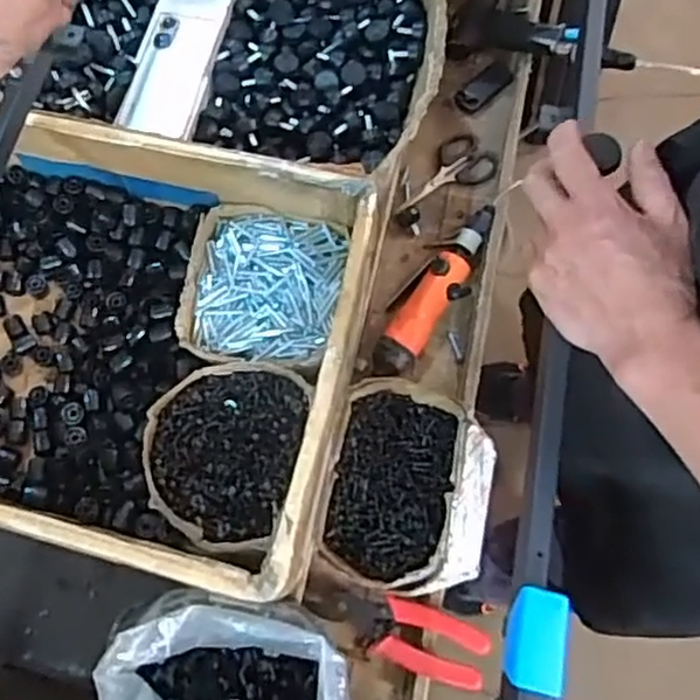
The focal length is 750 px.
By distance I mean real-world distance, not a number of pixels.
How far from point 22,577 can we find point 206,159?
1.422 ft

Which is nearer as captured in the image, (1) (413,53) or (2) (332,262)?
(2) (332,262)

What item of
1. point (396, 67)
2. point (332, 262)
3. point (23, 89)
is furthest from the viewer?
point (396, 67)

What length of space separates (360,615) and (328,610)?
1.16 inches

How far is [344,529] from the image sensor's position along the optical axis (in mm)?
715

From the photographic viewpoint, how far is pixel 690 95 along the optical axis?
3.491 ft

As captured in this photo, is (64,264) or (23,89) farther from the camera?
(64,264)

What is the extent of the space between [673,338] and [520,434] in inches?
36.13

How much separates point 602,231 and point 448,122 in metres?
0.45

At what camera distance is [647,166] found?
0.53 m

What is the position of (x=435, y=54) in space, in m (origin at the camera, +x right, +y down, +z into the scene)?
(0.083, -0.288, 0.713)

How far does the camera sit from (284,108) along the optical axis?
788 mm

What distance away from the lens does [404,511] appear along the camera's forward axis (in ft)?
2.35

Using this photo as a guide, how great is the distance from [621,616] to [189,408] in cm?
59.1

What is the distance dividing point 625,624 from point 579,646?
1.358 feet

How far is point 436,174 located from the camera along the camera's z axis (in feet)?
2.89

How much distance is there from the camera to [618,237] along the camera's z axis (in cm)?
50.7

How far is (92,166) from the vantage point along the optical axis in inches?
28.51

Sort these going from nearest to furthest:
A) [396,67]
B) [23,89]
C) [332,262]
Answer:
[23,89] < [332,262] < [396,67]

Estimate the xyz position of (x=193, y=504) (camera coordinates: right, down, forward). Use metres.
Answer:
(-0.138, 0.131, 0.672)

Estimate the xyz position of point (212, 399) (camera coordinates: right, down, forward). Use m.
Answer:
(-0.127, 0.042, 0.689)

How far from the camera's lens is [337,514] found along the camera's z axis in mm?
720

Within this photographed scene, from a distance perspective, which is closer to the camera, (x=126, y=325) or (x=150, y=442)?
(x=150, y=442)
